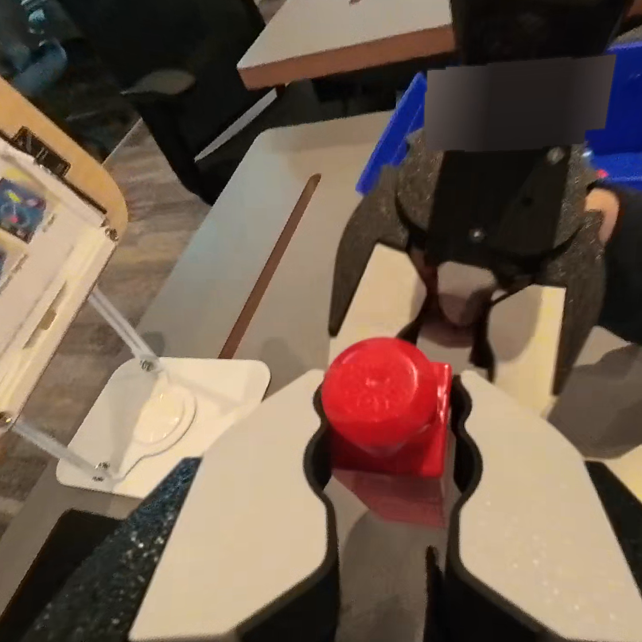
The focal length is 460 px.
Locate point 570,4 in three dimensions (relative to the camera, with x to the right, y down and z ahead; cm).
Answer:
(5.5, -6.7, 10.7)

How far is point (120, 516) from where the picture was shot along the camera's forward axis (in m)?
0.461

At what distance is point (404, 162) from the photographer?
19.4cm

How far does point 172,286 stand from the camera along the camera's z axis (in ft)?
2.291

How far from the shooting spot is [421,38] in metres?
0.714

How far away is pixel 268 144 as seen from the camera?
34.60 inches

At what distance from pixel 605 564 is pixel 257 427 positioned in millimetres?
73

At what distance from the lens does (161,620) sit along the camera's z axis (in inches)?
2.42

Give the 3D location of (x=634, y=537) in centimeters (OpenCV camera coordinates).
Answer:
(5.2, 3.5, 6.4)

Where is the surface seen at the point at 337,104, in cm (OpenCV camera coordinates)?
(4.4, -40.2, 99.4)

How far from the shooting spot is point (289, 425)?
103 millimetres

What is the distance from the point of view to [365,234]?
19.1cm

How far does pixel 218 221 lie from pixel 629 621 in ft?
2.506

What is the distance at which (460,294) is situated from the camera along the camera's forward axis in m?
0.195
